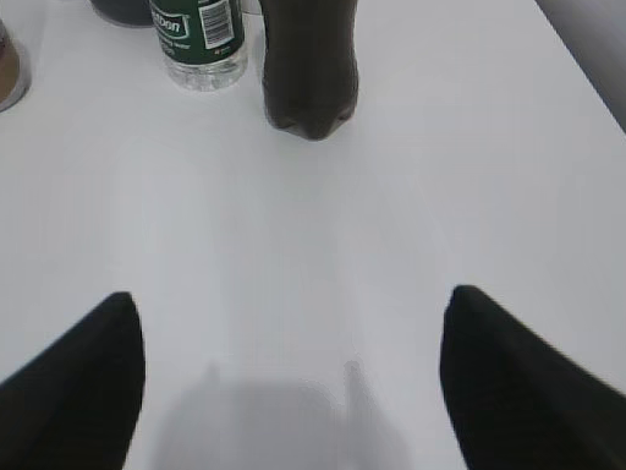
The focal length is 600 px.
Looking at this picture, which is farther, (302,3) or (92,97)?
(92,97)

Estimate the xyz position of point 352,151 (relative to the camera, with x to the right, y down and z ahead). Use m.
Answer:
(0.026, -0.055, 0.392)

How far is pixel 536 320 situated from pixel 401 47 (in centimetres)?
22.7

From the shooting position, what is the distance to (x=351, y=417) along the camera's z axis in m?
0.298

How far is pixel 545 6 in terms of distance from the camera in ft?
1.721

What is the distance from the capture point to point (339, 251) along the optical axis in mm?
350

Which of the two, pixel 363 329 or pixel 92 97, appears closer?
pixel 363 329

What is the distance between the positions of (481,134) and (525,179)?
44 millimetres

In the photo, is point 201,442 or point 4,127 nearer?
point 201,442

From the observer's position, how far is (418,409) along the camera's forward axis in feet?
0.986

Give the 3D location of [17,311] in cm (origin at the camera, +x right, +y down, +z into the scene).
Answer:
(-16.2, 4.2, 32.9)

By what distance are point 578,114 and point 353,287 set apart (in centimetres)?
20.4

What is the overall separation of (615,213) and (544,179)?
0.146 feet

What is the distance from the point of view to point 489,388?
0.336 ft

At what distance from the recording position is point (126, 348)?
11.3 centimetres

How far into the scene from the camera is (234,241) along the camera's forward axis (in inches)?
13.94

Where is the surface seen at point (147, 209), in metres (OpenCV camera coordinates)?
(-0.102, -0.015, 0.367)

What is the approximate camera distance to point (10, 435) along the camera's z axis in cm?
7.6

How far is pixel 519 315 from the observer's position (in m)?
0.329

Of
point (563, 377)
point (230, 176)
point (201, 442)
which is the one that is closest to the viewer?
point (563, 377)

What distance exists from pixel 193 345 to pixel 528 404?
0.250 m

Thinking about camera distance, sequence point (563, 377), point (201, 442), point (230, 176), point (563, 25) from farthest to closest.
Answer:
point (563, 25)
point (230, 176)
point (201, 442)
point (563, 377)

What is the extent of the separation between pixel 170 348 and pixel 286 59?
0.577ft
